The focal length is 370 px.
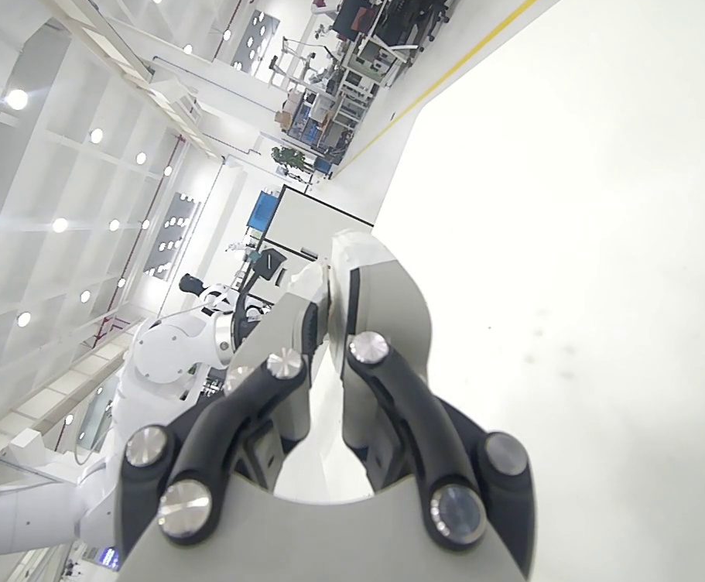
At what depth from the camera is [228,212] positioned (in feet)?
20.054

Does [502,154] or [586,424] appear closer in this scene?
[586,424]

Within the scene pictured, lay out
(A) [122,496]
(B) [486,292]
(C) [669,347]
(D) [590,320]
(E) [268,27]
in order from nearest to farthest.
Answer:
1. (A) [122,496]
2. (C) [669,347]
3. (D) [590,320]
4. (B) [486,292]
5. (E) [268,27]

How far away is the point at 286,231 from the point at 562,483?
2520mm

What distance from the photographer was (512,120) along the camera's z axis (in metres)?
0.379

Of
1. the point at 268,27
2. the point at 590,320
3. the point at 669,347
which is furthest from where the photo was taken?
the point at 268,27

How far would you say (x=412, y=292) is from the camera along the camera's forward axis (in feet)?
0.351

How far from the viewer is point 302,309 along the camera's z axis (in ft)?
0.341

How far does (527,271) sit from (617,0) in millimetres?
230

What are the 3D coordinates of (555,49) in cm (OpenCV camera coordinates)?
(19.2, -22.5, 34.5)

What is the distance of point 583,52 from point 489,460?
0.368m

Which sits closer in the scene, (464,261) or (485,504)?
(485,504)

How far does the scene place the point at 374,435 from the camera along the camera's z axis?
0.091m

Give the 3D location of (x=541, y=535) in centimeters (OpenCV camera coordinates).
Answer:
(9.9, 12.8, 20.8)

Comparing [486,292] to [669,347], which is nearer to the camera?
[669,347]

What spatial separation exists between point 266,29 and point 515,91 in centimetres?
667.9

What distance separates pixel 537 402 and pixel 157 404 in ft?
1.379

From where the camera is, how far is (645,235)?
0.691 ft

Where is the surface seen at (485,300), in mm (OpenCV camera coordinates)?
(110, 8, 323)

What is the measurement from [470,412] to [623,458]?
0.114 meters

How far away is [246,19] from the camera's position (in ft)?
17.801

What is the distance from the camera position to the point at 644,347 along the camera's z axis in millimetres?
193

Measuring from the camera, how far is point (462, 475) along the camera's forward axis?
0.067 meters
